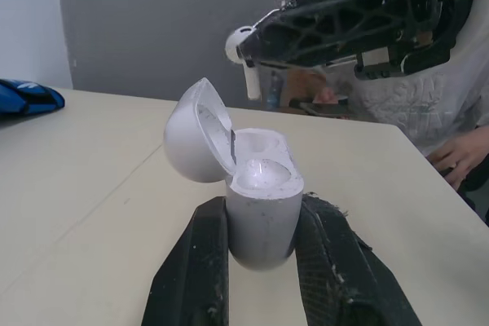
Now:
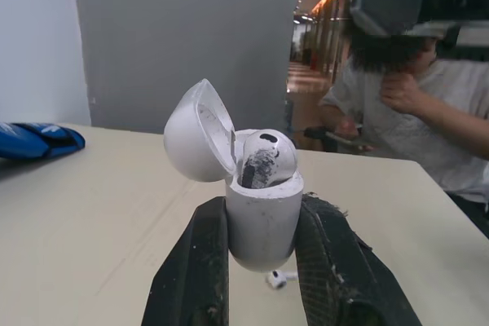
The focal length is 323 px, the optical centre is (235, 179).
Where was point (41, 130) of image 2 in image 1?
[18, 86]
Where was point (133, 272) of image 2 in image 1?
[108, 216]
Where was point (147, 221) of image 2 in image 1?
[125, 173]
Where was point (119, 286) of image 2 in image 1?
[94, 227]
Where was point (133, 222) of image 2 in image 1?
[111, 173]
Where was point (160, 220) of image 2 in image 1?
[138, 172]
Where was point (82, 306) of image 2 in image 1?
[56, 244]
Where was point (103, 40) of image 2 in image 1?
out of view
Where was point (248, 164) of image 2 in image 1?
moved
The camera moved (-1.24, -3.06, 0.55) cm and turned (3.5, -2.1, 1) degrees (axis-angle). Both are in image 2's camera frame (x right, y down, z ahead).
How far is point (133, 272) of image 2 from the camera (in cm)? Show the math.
Match in image 1: (108, 216)
Lens distortion: small
Without the rotation = (108, 216) rotated by (-3.5, 2.1, -1) degrees = (121, 238)
Shift in y = 238 - 272 = -34 px
Pixels from centre = 238 - 179 = 59 px
Depth = (focal length * move down - pixels from centre * move ahead) / shift = (323 * (-3.06) - 59 * 0.55) / (-34) = (-988.38 - 32.45) / (-34) = -1020.83 / (-34) = 30.0 cm
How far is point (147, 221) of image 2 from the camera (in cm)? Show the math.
Match in image 1: (125, 173)
Lens distortion: small
Without the rotation = (125, 173) rotated by (-3.5, 2.1, -1) degrees = (138, 194)
Shift in y = 194 - 221 = -27 px
Pixels from centre = 194 - 179 = 15 px
Depth = (focal length * move down - pixels from centre * move ahead) / shift = (323 * (-3.06) - 15 * 0.55) / (-27) = (-988.38 - 8.25) / (-27) = -996.63 / (-27) = 36.9 cm
